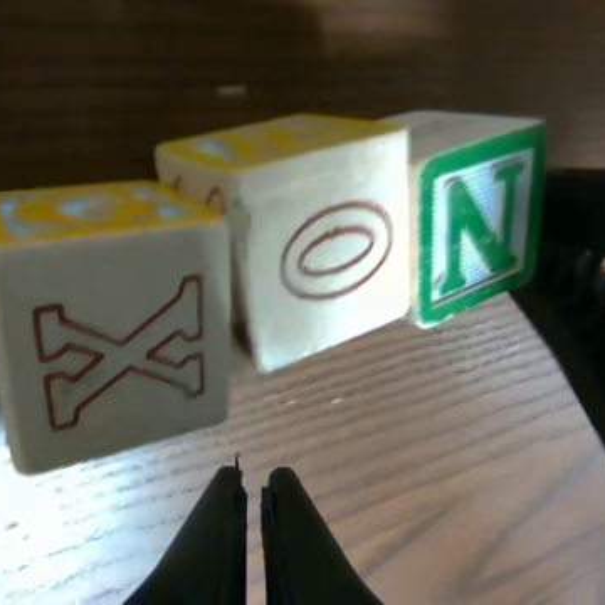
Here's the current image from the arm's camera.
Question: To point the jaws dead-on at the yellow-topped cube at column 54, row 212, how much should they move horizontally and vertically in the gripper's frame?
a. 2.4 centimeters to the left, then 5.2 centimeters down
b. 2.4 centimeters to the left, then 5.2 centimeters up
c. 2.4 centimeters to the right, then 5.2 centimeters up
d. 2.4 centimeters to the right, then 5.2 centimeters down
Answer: b. 2.4 centimeters to the left, then 5.2 centimeters up

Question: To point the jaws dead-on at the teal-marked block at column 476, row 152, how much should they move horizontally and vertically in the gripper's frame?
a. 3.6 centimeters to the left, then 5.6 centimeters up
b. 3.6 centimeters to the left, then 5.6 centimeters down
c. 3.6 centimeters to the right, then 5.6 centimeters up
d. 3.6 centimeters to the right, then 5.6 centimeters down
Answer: c. 3.6 centimeters to the right, then 5.6 centimeters up

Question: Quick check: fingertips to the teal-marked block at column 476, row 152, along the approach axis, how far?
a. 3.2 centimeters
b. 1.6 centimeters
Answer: b. 1.6 centimeters

